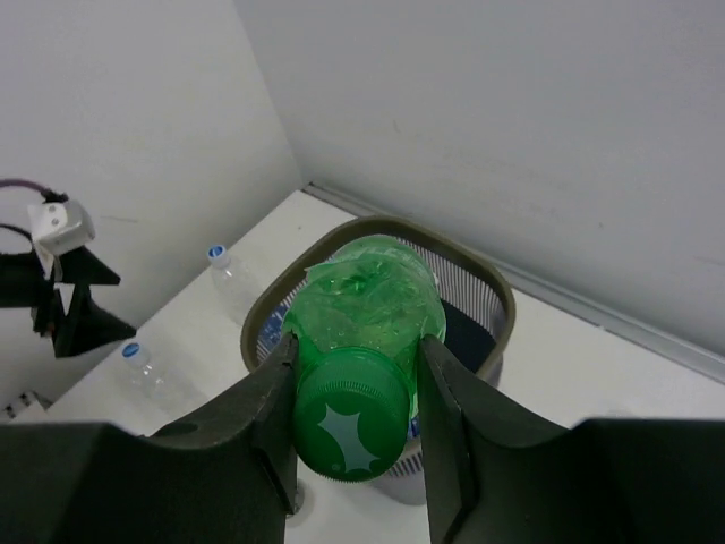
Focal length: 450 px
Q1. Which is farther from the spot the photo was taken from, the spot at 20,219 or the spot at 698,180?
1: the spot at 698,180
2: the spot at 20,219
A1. 2

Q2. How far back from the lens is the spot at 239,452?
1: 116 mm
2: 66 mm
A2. 2

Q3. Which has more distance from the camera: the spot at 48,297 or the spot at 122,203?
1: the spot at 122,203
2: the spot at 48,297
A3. 1

